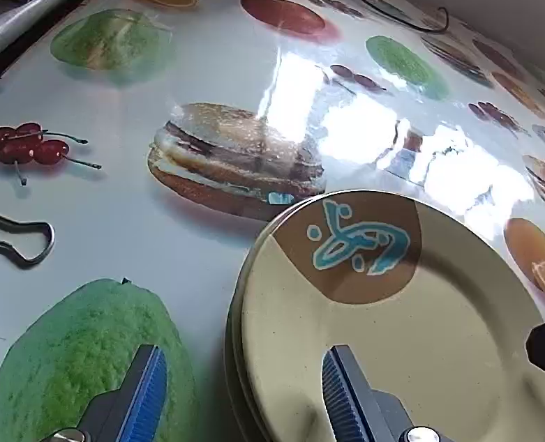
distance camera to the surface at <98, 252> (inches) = 6.6
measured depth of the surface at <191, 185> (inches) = 8.1
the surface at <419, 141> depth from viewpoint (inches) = 11.7
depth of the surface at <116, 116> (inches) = 8.7
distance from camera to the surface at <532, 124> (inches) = 16.7
